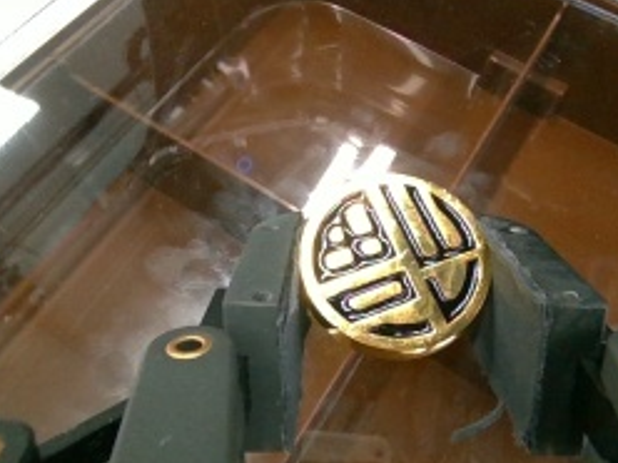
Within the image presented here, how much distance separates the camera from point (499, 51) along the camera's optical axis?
0.226 meters

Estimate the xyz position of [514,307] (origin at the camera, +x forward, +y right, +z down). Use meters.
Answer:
(0.082, 0.032, 0.012)

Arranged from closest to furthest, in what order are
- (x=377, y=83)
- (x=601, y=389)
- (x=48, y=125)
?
(x=601, y=389), (x=48, y=125), (x=377, y=83)

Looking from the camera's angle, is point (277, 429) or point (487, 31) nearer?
point (277, 429)

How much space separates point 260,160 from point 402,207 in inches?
5.34

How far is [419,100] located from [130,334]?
0.153 meters

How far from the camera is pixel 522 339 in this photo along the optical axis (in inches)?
3.11

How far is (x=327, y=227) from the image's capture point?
98mm

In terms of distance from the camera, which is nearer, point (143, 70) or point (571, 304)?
point (571, 304)

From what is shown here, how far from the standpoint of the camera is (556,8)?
196 millimetres

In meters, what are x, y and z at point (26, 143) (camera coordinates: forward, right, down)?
(0.191, -0.097, -0.030)

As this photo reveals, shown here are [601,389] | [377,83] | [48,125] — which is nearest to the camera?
[601,389]

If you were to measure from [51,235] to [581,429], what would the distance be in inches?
7.53

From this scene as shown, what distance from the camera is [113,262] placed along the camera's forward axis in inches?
8.07

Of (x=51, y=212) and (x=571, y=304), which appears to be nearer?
(x=571, y=304)

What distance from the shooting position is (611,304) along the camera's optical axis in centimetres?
19.9

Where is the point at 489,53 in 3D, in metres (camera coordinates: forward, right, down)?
(0.230, 0.079, -0.077)

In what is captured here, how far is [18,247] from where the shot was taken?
0.202 meters

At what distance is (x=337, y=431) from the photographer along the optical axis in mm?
181

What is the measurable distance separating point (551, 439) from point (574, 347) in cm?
1.5

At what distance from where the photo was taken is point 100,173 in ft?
0.706

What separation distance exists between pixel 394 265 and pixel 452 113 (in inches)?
6.35

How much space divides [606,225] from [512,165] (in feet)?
0.147
